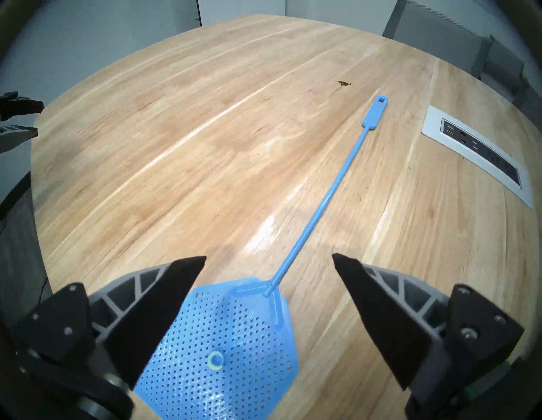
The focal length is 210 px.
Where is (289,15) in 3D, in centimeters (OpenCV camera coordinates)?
(26.3, -232.4, 217.2)

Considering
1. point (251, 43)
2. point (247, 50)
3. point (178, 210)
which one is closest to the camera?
point (178, 210)

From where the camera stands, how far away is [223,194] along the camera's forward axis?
22.6 centimetres

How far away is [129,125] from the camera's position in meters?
0.303

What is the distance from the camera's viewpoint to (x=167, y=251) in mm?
189

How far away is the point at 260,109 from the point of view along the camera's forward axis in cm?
31.8

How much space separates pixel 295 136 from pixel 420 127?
0.702 feet

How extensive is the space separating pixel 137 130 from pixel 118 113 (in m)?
0.087

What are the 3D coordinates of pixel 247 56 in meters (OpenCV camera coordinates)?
(-0.047, -0.350, 0.447)

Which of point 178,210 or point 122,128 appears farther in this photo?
point 122,128

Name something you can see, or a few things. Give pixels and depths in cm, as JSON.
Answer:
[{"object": "bug", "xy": [344, 84], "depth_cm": 36.9}]

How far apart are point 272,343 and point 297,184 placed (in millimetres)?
158

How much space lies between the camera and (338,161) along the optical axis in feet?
0.833

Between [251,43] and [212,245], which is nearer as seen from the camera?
[212,245]

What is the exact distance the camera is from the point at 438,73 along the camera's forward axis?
45.8 centimetres

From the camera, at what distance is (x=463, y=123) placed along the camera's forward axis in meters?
0.321

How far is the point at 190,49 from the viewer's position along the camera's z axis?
49.4 cm

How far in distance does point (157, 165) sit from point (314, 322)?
0.247 m
